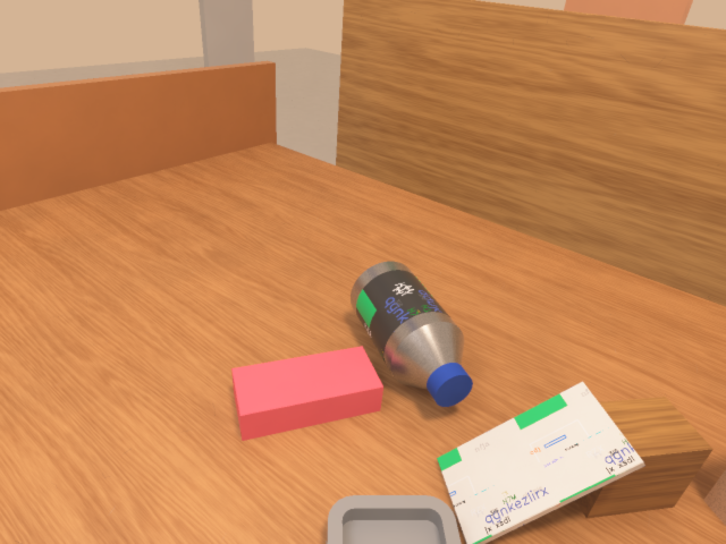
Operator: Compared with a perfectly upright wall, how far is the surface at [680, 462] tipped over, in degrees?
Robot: 0°
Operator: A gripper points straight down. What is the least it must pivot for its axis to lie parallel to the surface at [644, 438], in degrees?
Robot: 90°
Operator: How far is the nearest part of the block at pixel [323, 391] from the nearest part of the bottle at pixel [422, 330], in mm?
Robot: 11 mm
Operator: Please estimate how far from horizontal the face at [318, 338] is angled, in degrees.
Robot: 0°
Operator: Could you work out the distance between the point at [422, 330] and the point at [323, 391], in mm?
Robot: 83 mm
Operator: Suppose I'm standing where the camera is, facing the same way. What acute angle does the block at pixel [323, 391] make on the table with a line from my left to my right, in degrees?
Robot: 19°
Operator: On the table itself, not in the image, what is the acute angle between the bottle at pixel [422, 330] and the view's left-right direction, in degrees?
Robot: 69°
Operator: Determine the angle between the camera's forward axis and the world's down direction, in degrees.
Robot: 58°
